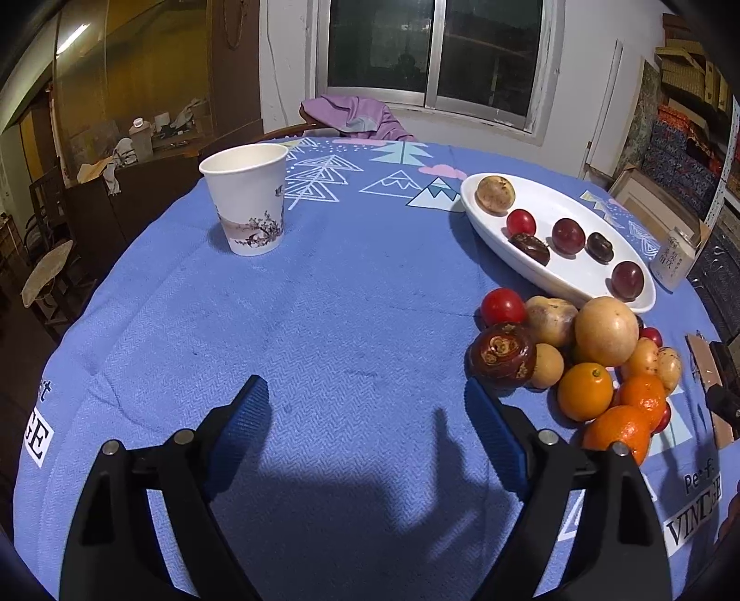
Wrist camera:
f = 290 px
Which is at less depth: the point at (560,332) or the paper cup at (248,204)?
The point at (560,332)
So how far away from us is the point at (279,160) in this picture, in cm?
18.1 centimetres
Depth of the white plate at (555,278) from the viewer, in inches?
6.8 inches
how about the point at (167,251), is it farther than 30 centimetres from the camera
No
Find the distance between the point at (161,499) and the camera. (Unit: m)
0.092 metres
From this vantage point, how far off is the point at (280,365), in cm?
15.8 centimetres
